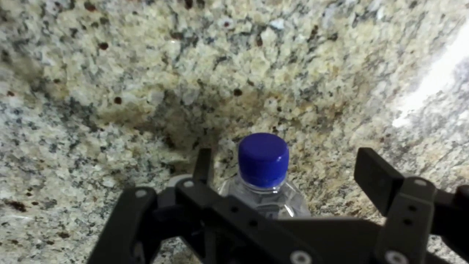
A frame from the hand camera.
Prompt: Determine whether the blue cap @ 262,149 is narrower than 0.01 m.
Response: no

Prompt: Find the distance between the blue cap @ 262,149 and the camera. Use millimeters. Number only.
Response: 153

